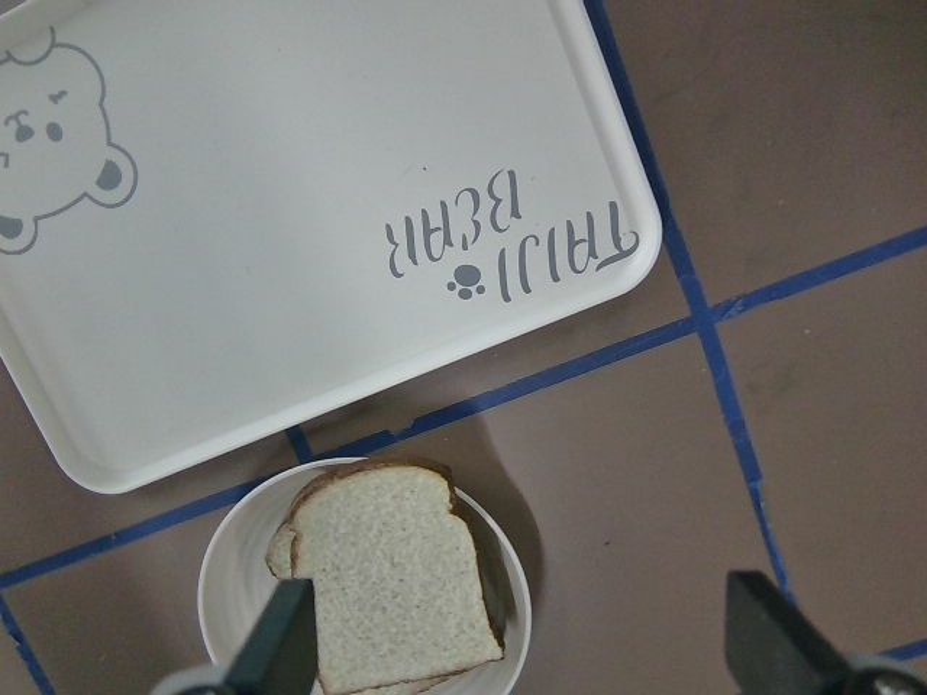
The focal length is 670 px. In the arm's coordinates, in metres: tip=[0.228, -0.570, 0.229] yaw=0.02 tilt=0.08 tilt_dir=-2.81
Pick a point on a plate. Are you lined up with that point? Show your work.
Plate: pixel (236, 582)
Spot straight below the gripper: (517, 393)
Error right in the picture ≈ -0.172 m
Error up in the picture ≈ -0.116 m
Picture right, in the arm's axes = (cos(yaw), sin(yaw)) = (cos(0.02), sin(0.02)) = (1.000, 0.020)
Picture up, in the arm's axes = (-sin(yaw), cos(yaw)) = (-0.020, 1.000)
Move = error right × picture right + error up × picture up = -0.172 × (1.000, 0.020) + (-0.116) × (-0.020, 1.000) = (-0.170, -0.119) m
Goal = tip + move = (0.228, -0.570) + (-0.170, -0.119) = (0.058, -0.689) m
Distance to move = √((-0.170)² + (-0.119)²) = 0.208 m
Lined up (within 0.02 m)? 0.208 ≥ 0.02, so no
